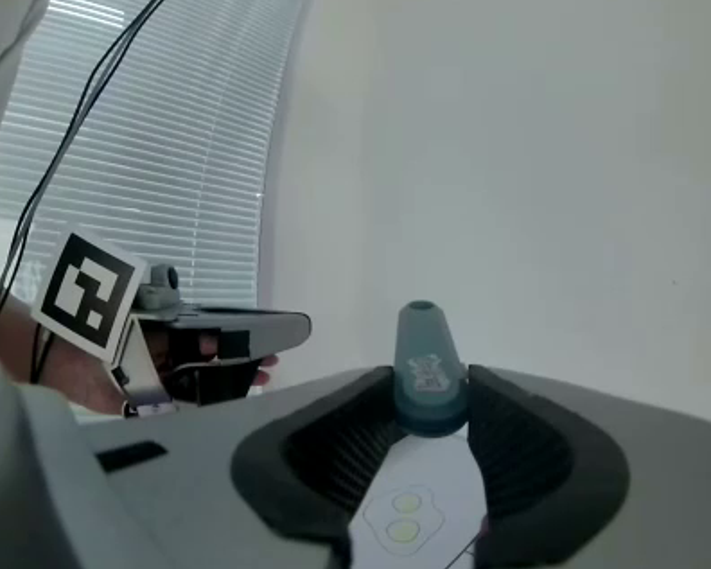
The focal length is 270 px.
I want the one farther from the camera, point (589,257) or point (318,340).
point (318,340)
How far is point (589,257) from point (318,340)?
~66.3 cm
How far does the camera sit from point (647,334)?
~25.8 cm
Camera-to-point (311,298) range?
~75.2 cm
Which is nearer to the camera, would you say: point (541,108) or point (268,203)?
point (541,108)
